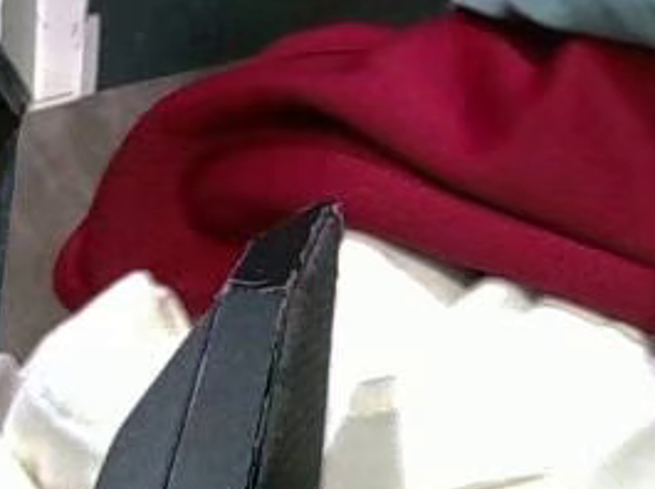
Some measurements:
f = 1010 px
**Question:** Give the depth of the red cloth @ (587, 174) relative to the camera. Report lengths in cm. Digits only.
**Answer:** 14.3

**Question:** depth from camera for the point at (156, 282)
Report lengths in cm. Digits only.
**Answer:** 17.8

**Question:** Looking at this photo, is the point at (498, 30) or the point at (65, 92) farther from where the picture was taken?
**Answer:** point at (65, 92)

